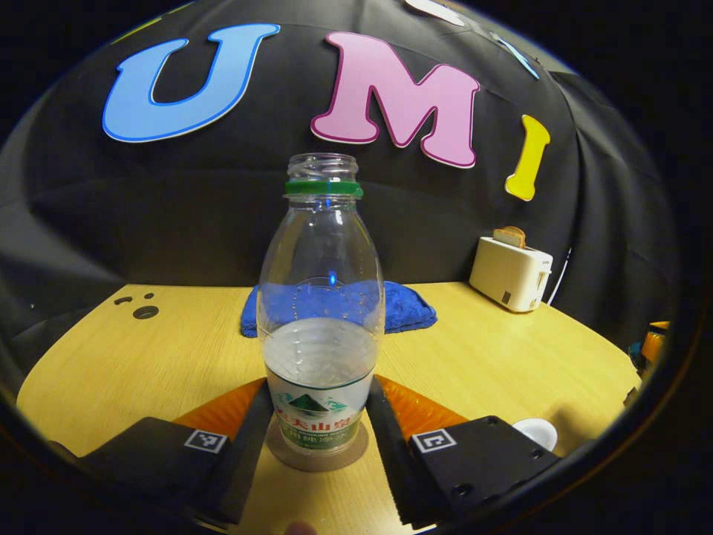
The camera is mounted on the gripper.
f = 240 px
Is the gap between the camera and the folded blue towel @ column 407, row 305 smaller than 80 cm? yes
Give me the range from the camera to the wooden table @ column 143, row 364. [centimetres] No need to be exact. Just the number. 19
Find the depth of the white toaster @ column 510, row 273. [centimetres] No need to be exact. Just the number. 51
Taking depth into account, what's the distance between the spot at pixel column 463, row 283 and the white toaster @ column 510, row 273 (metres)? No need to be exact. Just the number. 0.18
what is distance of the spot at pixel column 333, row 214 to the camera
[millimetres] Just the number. 92
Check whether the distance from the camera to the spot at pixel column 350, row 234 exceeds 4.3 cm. yes
